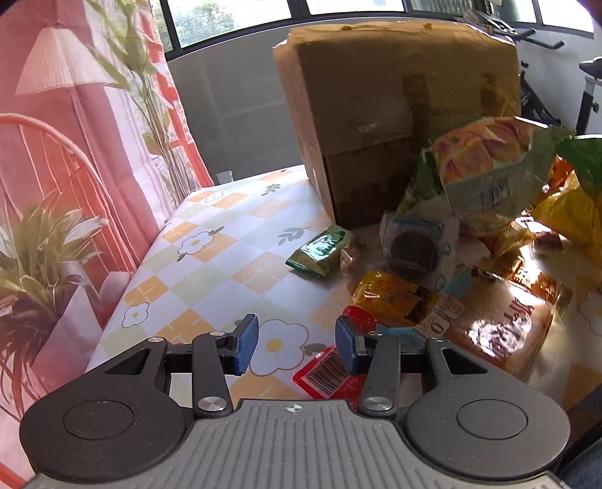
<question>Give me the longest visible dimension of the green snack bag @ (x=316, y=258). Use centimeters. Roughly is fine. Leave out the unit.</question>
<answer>7</answer>
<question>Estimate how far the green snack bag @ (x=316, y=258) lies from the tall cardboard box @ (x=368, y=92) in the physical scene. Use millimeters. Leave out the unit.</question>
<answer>172</answer>
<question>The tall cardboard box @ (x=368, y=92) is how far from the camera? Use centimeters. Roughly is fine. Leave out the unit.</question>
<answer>23</answer>
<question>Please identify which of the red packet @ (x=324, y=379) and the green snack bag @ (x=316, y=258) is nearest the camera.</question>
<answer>red packet</answer>
